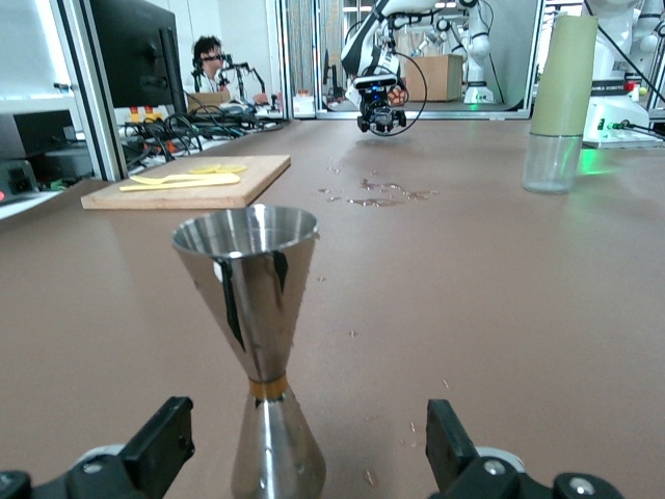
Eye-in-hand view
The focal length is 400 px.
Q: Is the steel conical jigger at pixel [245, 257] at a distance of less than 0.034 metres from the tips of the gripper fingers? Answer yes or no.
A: no
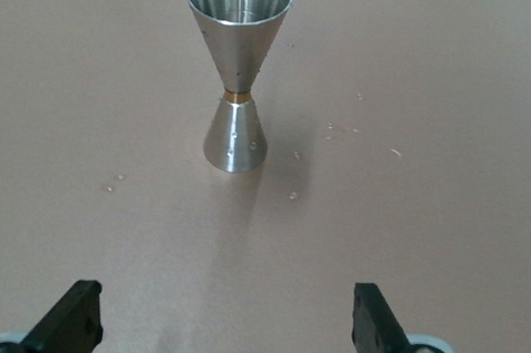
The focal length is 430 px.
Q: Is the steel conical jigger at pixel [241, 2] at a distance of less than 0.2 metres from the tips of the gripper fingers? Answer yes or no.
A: yes
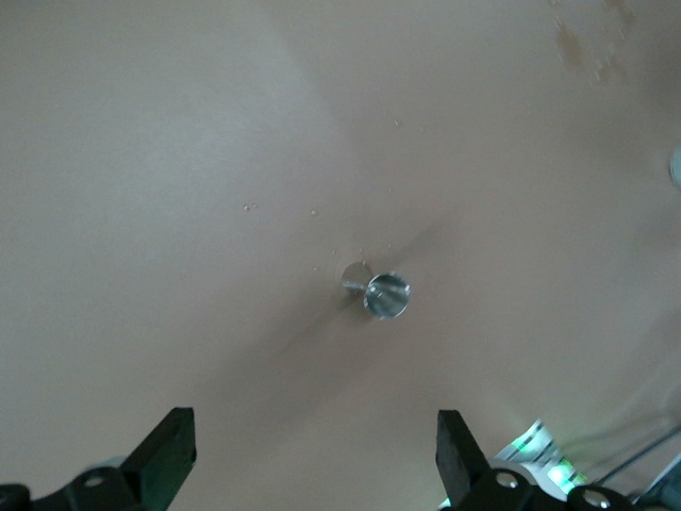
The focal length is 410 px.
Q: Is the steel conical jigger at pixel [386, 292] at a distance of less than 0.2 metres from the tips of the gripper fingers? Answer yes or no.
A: no
